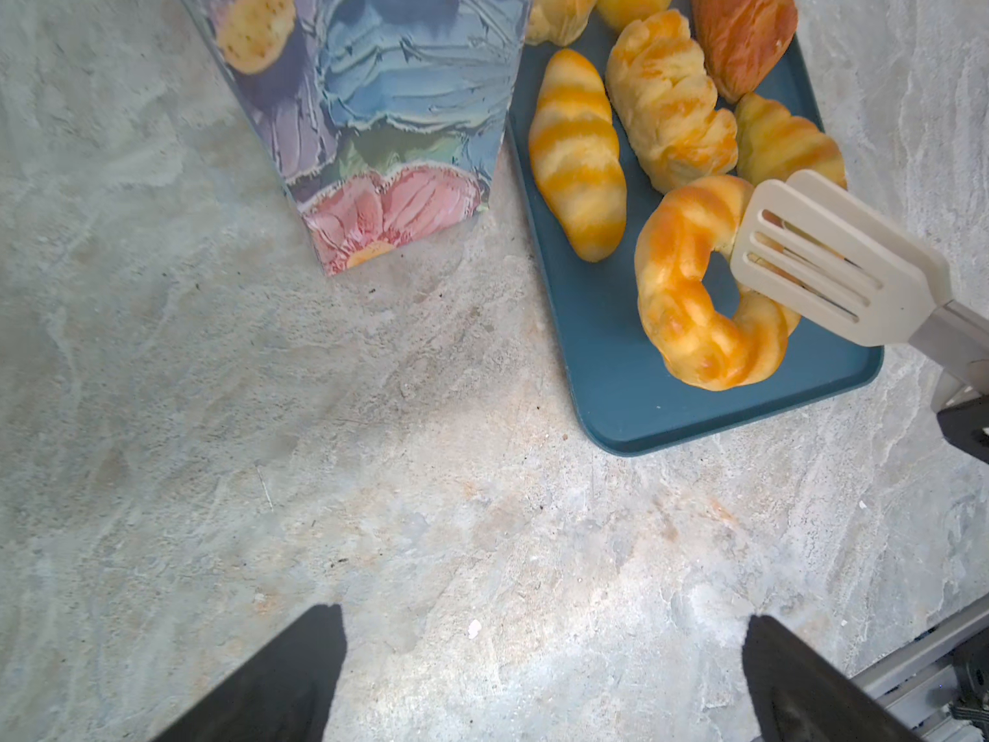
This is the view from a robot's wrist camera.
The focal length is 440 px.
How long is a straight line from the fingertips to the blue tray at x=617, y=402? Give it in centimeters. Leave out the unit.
20.8
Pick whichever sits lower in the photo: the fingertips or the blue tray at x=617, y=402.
the fingertips
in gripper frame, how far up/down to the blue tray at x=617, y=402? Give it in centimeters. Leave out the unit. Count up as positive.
-5.9
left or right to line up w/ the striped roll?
right
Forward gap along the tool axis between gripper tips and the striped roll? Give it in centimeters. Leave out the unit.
23.4
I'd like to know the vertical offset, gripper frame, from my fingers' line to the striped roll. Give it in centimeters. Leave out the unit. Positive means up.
7.9
